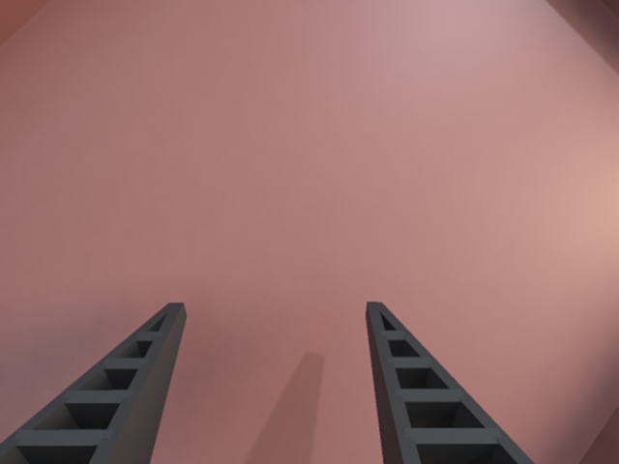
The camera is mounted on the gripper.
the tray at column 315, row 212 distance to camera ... 143 mm.
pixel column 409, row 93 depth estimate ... 150 mm.
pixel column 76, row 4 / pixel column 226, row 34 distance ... 49 mm.
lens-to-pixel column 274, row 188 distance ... 141 mm.
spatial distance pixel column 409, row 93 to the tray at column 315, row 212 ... 58 mm.
